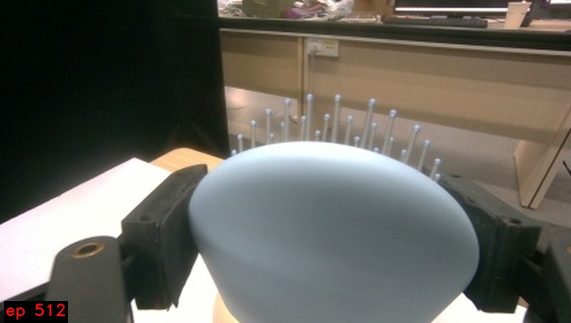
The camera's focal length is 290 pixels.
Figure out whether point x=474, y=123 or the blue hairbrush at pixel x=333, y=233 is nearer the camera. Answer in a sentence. For the blue hairbrush at pixel x=333, y=233 versus point x=474, y=123, closer to the camera is the blue hairbrush at pixel x=333, y=233.
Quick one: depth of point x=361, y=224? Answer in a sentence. In this image, the depth of point x=361, y=224 is roughly 0.06 m.
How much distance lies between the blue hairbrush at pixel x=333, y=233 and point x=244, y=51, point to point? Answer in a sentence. The real-world distance between the blue hairbrush at pixel x=333, y=233 and point x=244, y=51 is approximately 1.91 m.
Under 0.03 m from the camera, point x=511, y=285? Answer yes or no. no
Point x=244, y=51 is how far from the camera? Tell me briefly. The distance between the lens and point x=244, y=51 is 1.83 m.
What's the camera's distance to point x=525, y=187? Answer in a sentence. The estimated depth of point x=525, y=187 from the camera is 1.44 m.
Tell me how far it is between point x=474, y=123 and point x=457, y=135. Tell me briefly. The 3D distance between point x=474, y=123 and point x=457, y=135 comes to 0.82 m.
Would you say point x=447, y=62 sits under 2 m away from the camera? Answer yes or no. yes
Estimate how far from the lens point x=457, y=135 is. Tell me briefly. The image puts point x=457, y=135 at a depth of 2.14 m.
